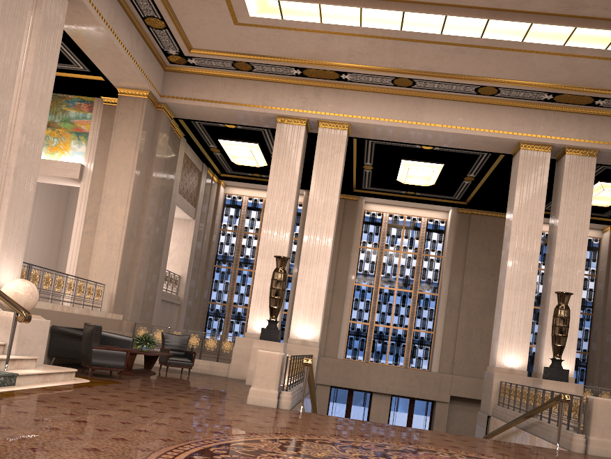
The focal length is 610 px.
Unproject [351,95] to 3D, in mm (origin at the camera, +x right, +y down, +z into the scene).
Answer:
(1092, -3152, 15040)

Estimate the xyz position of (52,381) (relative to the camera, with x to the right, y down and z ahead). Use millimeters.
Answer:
(-3433, 2049, 8150)

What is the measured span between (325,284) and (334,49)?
514 cm

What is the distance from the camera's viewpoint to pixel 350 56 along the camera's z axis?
1390 cm

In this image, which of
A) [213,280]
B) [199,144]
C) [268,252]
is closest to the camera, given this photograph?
[268,252]

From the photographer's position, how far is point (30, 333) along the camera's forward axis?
8349mm

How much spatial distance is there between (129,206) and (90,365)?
552 cm

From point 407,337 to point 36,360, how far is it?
14.9 meters

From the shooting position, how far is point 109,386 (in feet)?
28.0

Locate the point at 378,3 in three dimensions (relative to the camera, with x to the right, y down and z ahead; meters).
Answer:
(1.35, -4.14, 11.89)

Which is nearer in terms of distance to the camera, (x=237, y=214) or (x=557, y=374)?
(x=557, y=374)

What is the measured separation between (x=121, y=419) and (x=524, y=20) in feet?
32.5

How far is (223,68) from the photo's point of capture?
1517 cm

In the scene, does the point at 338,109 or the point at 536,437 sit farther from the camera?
the point at 338,109

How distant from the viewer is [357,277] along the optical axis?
21.7 metres

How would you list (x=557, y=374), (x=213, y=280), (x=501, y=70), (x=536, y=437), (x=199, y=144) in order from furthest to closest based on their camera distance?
(x=213, y=280) → (x=199, y=144) → (x=501, y=70) → (x=557, y=374) → (x=536, y=437)

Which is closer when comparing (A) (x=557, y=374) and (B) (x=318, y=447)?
(B) (x=318, y=447)

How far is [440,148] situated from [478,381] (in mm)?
8151

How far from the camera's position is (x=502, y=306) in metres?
13.9

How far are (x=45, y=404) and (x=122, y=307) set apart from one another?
854 cm

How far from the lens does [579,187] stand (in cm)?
1436

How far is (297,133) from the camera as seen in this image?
49.6 feet

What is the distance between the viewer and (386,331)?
69.7 feet
